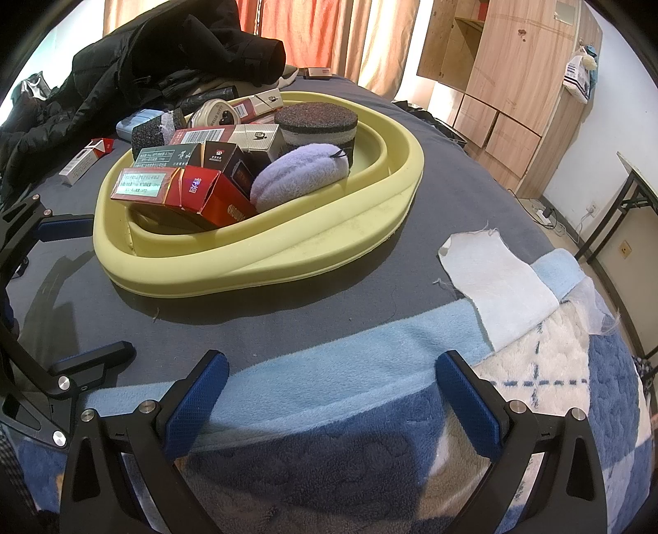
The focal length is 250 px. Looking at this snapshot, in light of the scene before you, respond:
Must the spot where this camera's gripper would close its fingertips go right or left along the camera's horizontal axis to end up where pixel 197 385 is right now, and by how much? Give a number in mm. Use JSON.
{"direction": "left", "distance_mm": 55}

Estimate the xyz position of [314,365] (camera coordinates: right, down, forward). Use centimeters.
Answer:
(-0.7, 4.7, 13.8)

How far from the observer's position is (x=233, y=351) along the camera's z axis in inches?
5.60

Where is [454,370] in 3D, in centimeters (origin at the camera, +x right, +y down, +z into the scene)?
(6.1, 4.3, 10.7)

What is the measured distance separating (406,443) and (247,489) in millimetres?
84

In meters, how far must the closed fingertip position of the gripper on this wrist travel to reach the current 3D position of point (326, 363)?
0.014

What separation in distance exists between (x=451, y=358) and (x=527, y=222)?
0.765ft

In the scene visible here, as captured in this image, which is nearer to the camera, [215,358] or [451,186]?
[215,358]

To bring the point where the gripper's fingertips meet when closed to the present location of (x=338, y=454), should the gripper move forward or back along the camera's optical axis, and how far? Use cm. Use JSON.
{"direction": "back", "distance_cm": 2.3}

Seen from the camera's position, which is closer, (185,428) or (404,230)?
(185,428)

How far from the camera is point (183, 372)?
13.1 cm

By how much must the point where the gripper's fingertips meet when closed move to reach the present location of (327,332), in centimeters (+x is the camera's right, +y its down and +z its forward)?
(-0.1, -0.5, 2.3)

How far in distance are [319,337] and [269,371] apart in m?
0.036

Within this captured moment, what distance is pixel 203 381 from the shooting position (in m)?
0.095

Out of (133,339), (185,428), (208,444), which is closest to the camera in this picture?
(185,428)

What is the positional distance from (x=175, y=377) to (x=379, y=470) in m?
0.126

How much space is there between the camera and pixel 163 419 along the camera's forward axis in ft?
0.215

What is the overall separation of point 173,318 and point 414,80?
229.6cm

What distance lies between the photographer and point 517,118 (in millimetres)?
1026

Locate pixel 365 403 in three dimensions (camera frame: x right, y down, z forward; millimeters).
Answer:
(20, 65, 123)

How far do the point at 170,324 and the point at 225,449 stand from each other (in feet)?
0.299

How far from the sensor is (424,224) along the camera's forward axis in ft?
0.699

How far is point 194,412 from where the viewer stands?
8.5 cm

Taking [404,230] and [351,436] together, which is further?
[404,230]

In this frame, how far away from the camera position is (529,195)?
4.330 ft

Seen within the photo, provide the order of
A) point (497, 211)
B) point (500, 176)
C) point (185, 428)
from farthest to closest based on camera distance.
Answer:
point (500, 176) > point (497, 211) > point (185, 428)

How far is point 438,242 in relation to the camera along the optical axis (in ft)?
0.667
